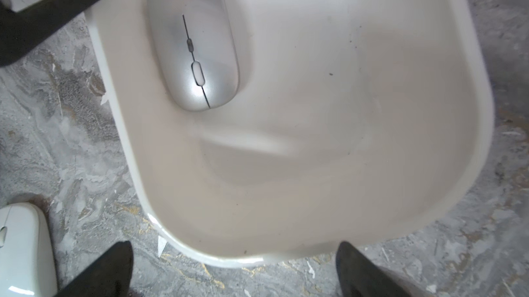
With respect to the fingers, the mouse at column 193, row 30 is located on the left.
Counting only the direction the gripper points, the mouse at column 193, row 30 is ahead of the jaw tips by 97 mm.
In the wrist camera image, the vertical offset of the mouse at column 193, row 30 from the gripper's pointing line is 77 mm up.
